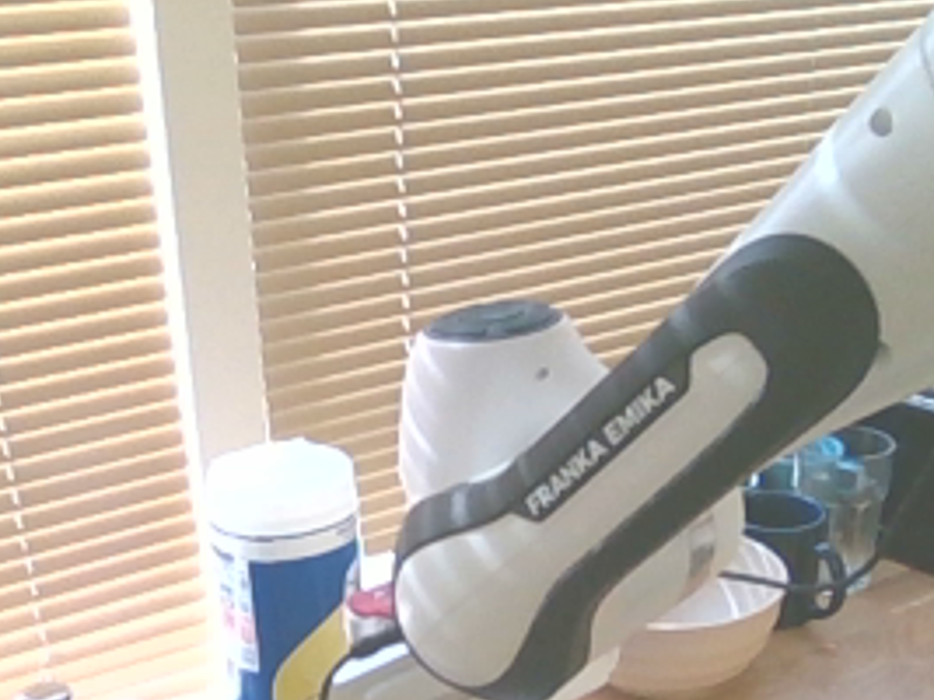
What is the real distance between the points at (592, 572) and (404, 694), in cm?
21.0
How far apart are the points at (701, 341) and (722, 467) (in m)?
0.045
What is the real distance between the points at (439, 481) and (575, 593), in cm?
15.1
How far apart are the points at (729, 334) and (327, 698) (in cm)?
31.5
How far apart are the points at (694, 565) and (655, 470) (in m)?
0.130
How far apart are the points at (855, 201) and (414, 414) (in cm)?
26.3
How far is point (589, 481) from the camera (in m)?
0.523
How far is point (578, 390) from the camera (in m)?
0.643
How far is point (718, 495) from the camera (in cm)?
50.0
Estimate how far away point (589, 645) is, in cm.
57.4
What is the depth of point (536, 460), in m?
0.539
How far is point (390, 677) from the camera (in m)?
0.721
